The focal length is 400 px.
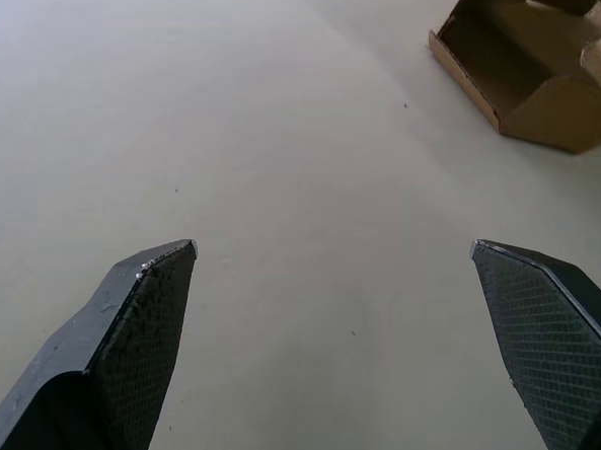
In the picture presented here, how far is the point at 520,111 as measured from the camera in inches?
6.63

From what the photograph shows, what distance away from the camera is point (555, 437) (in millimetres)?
68

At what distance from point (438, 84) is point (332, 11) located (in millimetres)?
66

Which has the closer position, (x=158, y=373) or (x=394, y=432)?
(x=158, y=373)

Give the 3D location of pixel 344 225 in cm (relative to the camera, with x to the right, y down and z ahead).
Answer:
(1.5, 0.0, 13.7)

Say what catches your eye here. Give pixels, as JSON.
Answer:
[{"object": "box", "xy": [535, 66]}]

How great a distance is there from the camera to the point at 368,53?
19.0cm

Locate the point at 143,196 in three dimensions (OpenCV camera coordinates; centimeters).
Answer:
(-5.1, -0.9, 12.8)

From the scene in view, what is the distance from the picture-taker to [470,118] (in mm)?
180

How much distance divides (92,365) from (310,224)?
0.290ft

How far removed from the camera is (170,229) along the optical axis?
4.84 inches

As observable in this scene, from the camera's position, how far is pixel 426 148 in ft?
0.540

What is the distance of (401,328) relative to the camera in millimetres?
119

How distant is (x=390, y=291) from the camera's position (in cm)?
12.6

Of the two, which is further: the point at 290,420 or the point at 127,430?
the point at 290,420

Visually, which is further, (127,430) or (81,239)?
(81,239)

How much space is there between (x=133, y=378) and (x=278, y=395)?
0.046m

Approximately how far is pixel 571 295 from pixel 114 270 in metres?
0.080
